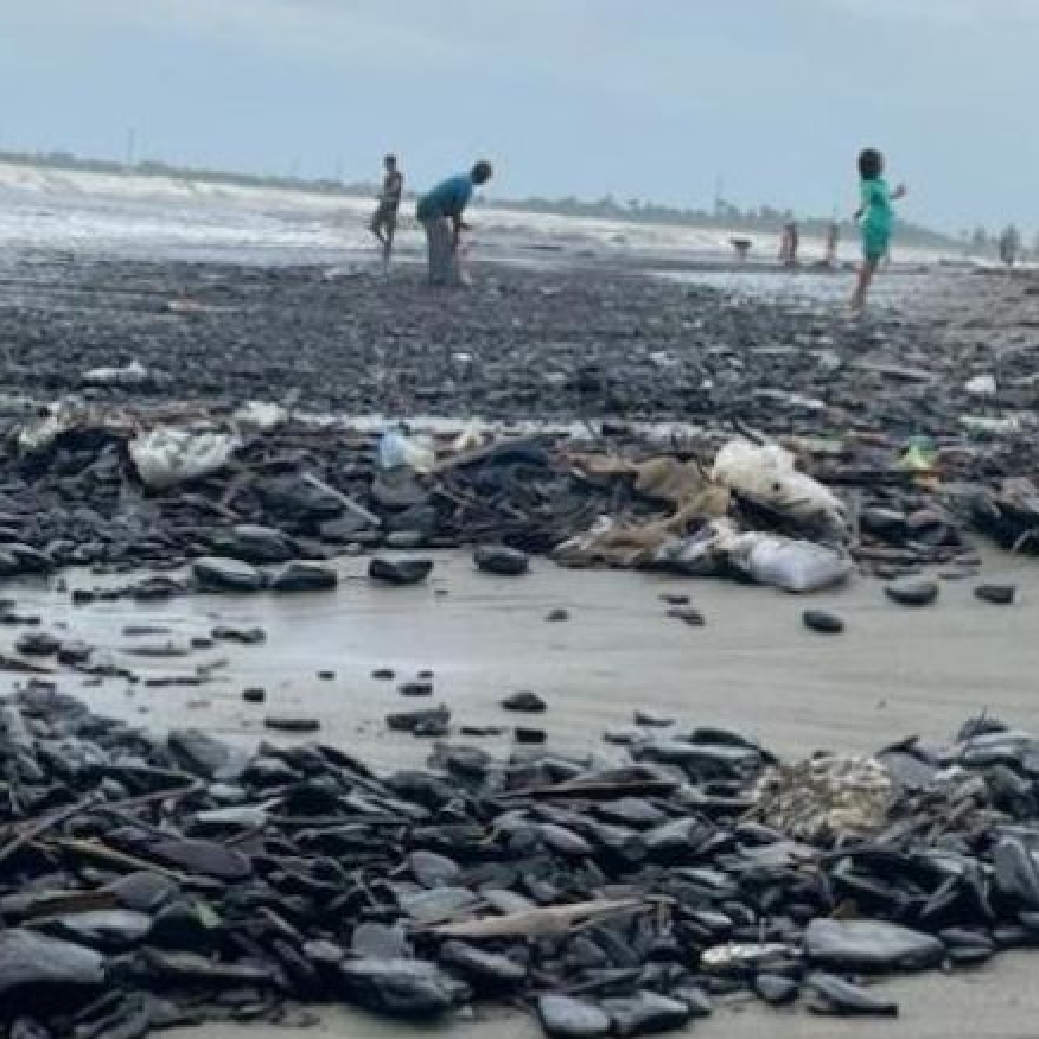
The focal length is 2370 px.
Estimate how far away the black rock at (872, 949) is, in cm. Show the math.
Opposite edges: (799, 939), (945, 952)
Physical size ≈ 28.7 cm
Size in pixels = √((945 - 799)² + (952 - 939)²) = 147 px
Distance from the camera = focal length · physical size / size in pixels = 2370 · 28.7 / 147 = 462.7 cm
